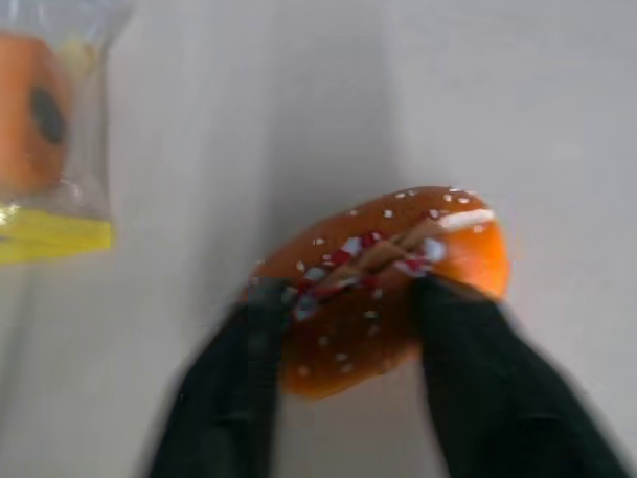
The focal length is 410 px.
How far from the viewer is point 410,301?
91mm

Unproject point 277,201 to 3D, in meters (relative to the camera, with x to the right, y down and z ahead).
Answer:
(-0.015, -0.014, 0.155)

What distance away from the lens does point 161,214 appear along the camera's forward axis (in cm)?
16.0

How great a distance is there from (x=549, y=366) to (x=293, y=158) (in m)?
0.119

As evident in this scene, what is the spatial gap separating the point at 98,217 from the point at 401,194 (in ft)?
0.404

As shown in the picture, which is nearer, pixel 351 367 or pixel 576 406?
pixel 576 406

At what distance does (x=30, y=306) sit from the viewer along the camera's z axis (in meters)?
0.152

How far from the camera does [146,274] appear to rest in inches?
5.91

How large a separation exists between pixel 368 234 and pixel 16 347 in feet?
0.449

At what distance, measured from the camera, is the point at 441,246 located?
0.097 metres

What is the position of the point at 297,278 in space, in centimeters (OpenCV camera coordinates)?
(-0.5, 0.9, 9.6)

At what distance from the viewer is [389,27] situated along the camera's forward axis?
0.593ft

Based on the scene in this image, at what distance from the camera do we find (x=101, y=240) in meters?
0.156

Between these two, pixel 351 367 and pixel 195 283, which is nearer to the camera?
pixel 351 367

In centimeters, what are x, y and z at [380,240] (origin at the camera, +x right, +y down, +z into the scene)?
(1.4, 0.0, 9.6)

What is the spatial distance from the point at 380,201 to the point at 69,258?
125 mm

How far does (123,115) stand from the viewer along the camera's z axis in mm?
184

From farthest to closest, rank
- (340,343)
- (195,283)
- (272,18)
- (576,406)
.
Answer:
1. (272,18)
2. (195,283)
3. (340,343)
4. (576,406)

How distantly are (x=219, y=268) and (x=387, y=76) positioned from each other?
103mm

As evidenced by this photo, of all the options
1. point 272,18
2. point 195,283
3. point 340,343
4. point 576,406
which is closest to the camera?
point 576,406

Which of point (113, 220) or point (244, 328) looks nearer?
point (244, 328)

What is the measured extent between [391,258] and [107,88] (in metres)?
0.169

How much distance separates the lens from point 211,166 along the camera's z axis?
16.6 cm
